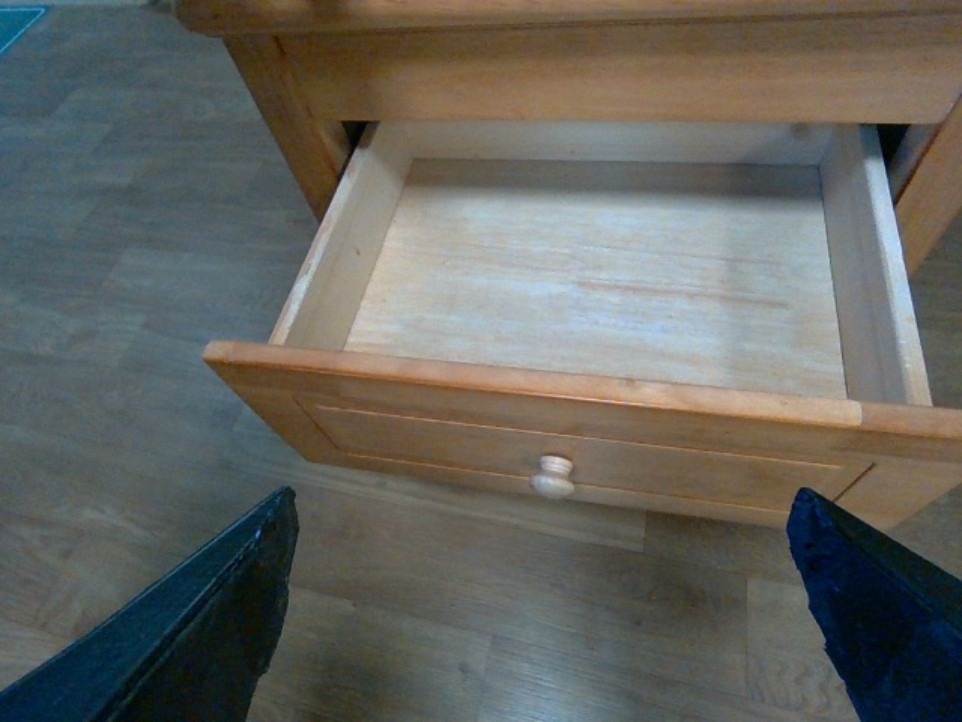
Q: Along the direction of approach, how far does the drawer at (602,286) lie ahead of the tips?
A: Roughly 0.317 metres ahead of the tips.
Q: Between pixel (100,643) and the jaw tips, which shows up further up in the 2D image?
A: The jaw tips are further up in the 2D image.
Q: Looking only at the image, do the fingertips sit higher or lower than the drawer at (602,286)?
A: The fingertips are lower in the image.
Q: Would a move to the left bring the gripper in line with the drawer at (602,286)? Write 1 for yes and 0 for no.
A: 0
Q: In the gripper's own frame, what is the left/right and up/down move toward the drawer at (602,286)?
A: It's 0.075 metres to the right and 0.091 metres down.
